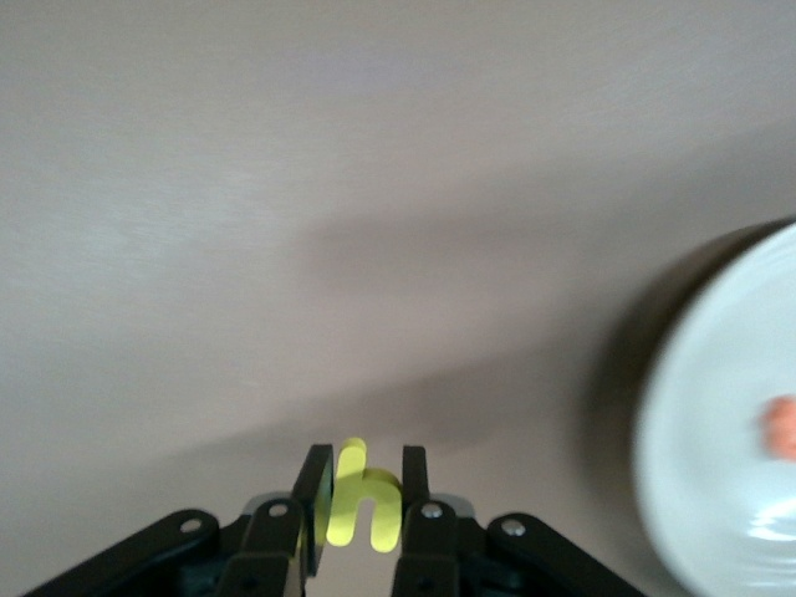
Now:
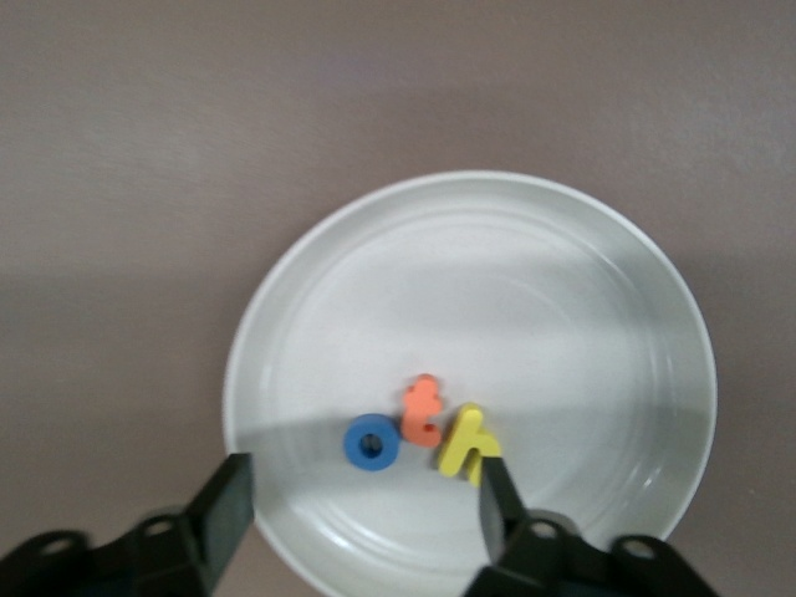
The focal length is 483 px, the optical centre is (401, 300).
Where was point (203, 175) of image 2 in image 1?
[545, 266]
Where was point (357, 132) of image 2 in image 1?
[682, 189]
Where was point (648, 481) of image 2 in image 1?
out of view
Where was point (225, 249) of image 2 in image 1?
[575, 328]
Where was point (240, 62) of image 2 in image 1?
[564, 152]
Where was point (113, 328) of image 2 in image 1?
[479, 430]
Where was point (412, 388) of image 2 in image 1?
[774, 414]
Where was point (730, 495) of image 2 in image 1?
out of view
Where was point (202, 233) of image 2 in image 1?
[551, 319]
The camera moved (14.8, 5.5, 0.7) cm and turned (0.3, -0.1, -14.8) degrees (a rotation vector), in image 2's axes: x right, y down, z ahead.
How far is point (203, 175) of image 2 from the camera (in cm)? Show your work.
Match in image 1: (545, 266)
Lens distortion: small
Corrected for the turn = (545, 266) rotated by (-0.3, 0.1, 14.8) degrees = (549, 307)
Disparity in x = 549 - 203 = 346 px
Pixels from centre = 549 - 401 = 148 px
Depth = (focal length * move right - pixels from centre * move ahead) / disparity = (483 * 14.8 - 148 * 0.7) / 346 = (7148.4 - 103.6) / 346 = 7044.8 / 346 = 20.4 cm
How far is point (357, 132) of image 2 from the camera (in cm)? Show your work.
Match in image 1: (682, 189)
Lens distortion: small
Corrected for the turn = (682, 189) rotated by (-0.3, 0.1, 14.8) degrees = (702, 267)
Disparity in x = 702 - 357 = 345 px
Pixels from centre = 702 - 401 = 301 px
Depth = (focal length * move right - pixels from centre * move ahead) / disparity = (483 * 14.8 - 301 * 0.7) / 345 = (7148.4 - 210.7) / 345 = 6937.7 / 345 = 20.1 cm
